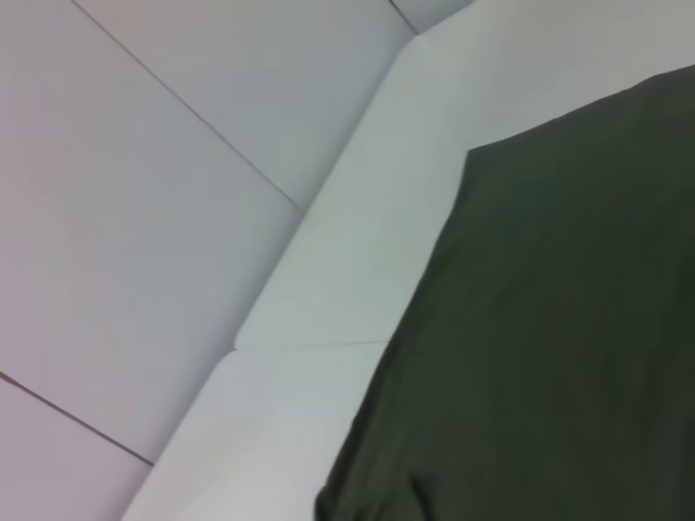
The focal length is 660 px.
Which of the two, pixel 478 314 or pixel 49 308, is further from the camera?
pixel 49 308

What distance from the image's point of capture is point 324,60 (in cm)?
96.7

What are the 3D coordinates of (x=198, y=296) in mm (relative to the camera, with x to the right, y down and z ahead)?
(-194, 43, 823)

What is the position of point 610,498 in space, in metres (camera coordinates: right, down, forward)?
(0.133, 0.122, 0.344)

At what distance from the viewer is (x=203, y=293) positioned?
2.717 feet

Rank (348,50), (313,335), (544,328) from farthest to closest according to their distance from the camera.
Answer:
(348,50) > (313,335) > (544,328)

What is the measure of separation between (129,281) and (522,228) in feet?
1.516

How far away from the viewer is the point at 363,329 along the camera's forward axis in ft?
2.041

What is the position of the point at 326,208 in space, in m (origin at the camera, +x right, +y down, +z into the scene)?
(-0.036, -0.071, 0.874)

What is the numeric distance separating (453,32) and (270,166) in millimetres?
334

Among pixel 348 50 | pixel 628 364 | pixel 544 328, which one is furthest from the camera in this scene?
pixel 348 50

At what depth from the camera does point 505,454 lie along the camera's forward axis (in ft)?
1.341

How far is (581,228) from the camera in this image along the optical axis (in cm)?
49.5

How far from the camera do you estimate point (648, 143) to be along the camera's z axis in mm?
502

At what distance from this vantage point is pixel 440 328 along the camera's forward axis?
536 millimetres

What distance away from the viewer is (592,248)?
18.61 inches

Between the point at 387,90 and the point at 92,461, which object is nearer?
the point at 92,461

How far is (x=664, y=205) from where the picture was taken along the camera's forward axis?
0.450 meters

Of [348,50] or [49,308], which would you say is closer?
[49,308]

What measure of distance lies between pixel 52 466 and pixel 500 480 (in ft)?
1.705

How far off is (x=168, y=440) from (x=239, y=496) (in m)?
0.227

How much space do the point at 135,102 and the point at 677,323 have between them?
0.641 m

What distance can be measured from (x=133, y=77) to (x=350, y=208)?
11.82 inches
